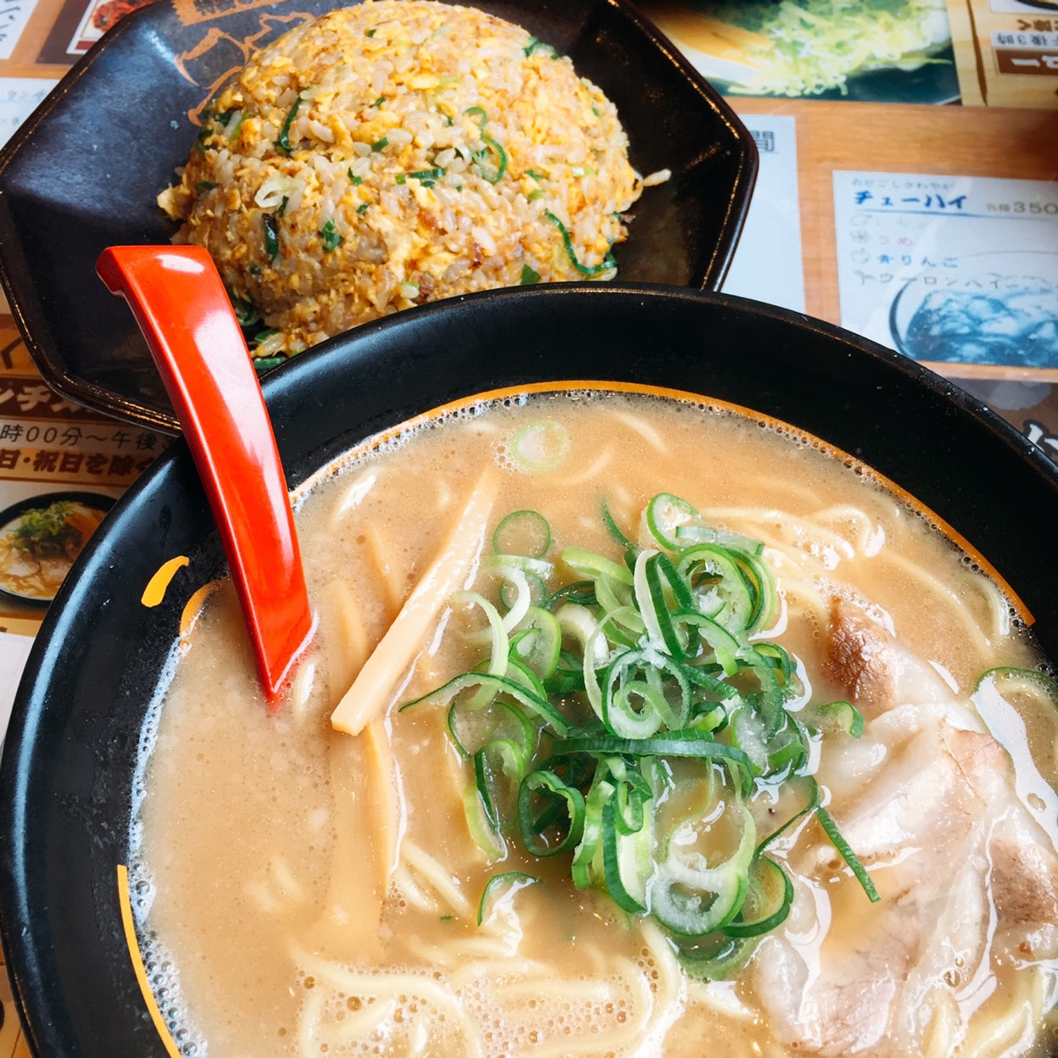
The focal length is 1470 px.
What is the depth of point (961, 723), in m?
0.325
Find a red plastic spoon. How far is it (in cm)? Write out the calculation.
Location: (222, 437)
Opposite edges: (158, 247), (292, 665)
Size in the image = sqrt((292 - 158)**2 + (665 - 247)**2) = 439 px
Actual size ~ 9.4 cm
Distance = focal length * actual size / size in the image = 1470 * 9.4 / 439 = 31.5 cm
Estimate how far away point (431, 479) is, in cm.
36.1
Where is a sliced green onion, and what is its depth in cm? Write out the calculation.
Location: (499, 689)
Opposite edges: (406, 702), (563, 716)
Size in the image = sqrt((563 - 406)**2 + (716 - 702)**2) = 158 px
Actual size ~ 3.4 cm
Distance = focal length * actual size / size in the image = 1470 * 3.4 / 158 = 31.6 cm
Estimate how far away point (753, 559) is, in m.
0.336
